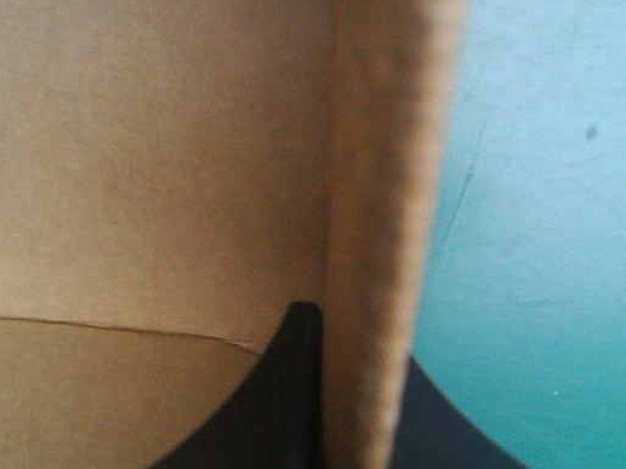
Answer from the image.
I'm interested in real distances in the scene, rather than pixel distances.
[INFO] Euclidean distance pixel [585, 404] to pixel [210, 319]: 4.9 inches
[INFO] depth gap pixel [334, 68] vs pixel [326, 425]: 2.8 inches
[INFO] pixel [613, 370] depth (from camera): 7.6 inches
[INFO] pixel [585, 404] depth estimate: 7.8 inches
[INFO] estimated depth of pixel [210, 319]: 7.6 inches
